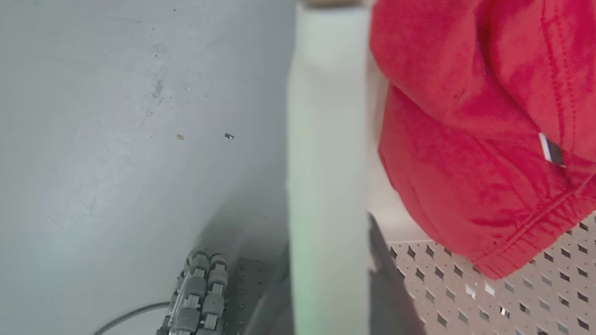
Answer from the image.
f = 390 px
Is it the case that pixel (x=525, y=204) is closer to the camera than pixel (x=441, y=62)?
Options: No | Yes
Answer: No
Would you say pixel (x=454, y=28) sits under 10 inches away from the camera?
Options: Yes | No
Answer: Yes
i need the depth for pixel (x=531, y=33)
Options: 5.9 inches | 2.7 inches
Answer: 5.9 inches
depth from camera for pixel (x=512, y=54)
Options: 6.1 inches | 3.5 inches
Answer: 6.1 inches
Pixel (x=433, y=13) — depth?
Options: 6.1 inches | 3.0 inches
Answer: 6.1 inches
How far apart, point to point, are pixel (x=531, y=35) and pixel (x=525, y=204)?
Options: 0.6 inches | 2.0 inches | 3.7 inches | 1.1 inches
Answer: 3.7 inches
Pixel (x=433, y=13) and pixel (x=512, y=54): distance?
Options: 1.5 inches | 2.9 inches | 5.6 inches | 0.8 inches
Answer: 1.5 inches
